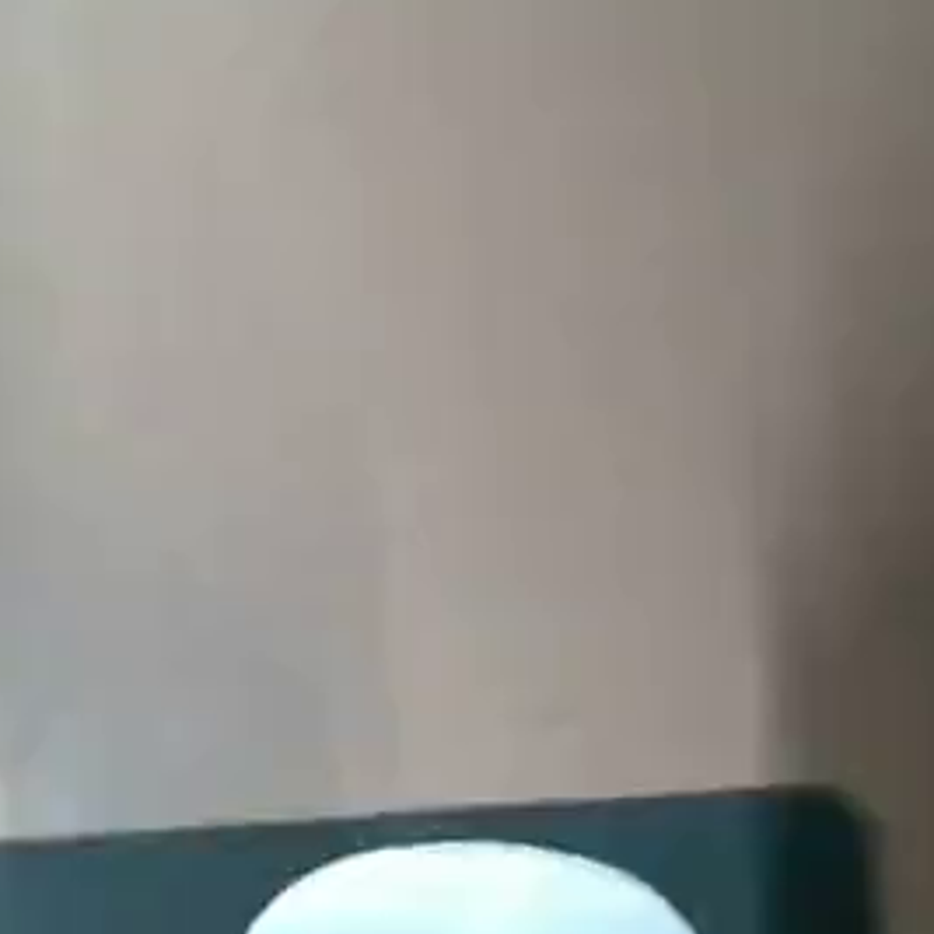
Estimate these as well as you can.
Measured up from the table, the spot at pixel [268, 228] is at 0.0 centimetres.
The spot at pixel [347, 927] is 10.7 centimetres above the table.
